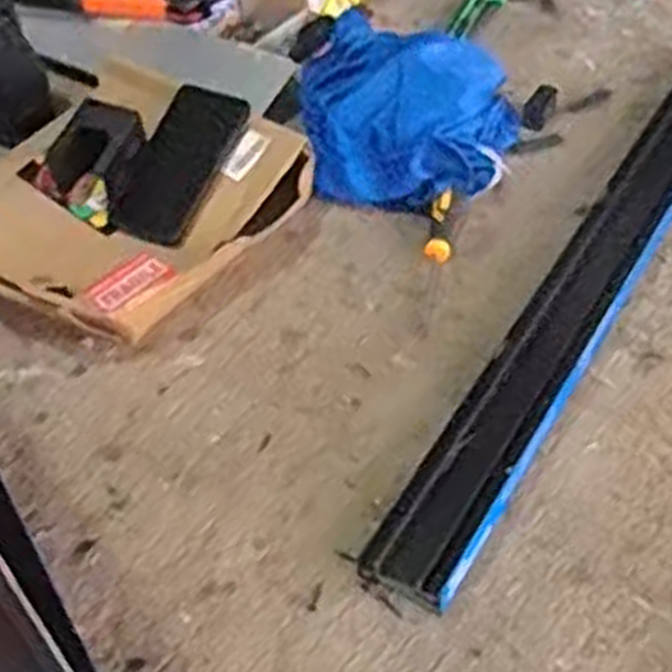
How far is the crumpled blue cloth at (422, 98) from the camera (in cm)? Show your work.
Edges: (298, 119), (519, 119)
Actual span ≈ 21.8 cm
Span in the image = 519 − 298 = 221 px
Focal length ≈ 990 px
Depth = focal length × actual span / span in the image = 990 × 21.8 / 221 = 97.7 cm
